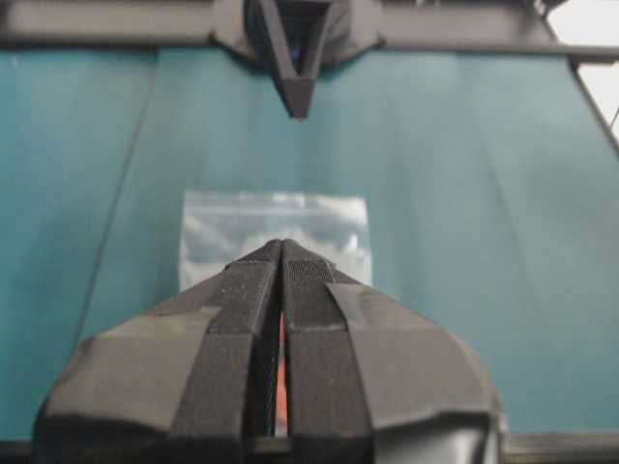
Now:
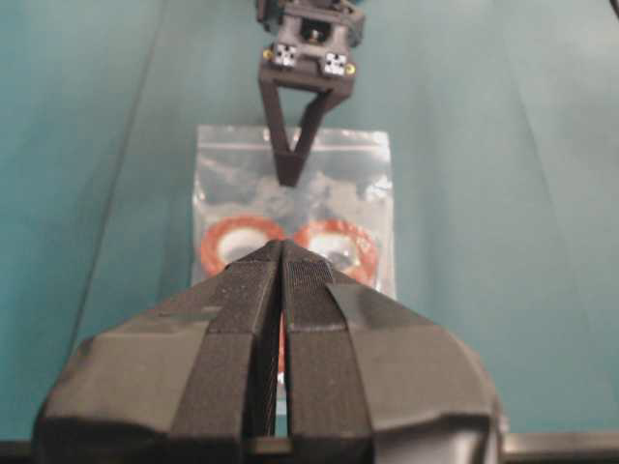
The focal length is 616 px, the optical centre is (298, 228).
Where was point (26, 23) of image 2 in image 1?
[20, 97]
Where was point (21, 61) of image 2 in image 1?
[15, 132]
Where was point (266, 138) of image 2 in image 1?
[249, 202]
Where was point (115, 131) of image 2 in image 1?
[104, 197]
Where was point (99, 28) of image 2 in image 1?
[90, 101]
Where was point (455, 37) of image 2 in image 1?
[426, 106]
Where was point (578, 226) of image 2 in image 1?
[548, 280]
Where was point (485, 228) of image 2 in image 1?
[459, 284]
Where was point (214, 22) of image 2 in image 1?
[199, 95]
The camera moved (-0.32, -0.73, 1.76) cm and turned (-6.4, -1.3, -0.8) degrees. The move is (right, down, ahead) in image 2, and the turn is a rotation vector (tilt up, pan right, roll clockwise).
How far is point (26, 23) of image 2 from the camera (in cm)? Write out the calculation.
Same point in image 1: (20, 97)
Lens distortion: small
Without the rotation = (20, 97) rotated by (6.4, 1.3, 0.8) degrees = (31, 21)
Parallax in x = 31 - 26 = 5 px, too small to triangulate
Depth: about 57.4 cm
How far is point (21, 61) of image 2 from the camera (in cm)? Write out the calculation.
Same point in image 1: (15, 132)
Lens distortion: small
Without the rotation = (15, 132) rotated by (6.4, 1.3, 0.8) degrees = (27, 57)
Parallax in x = 27 - 21 = 6 px, too small to triangulate
Depth: about 53.5 cm
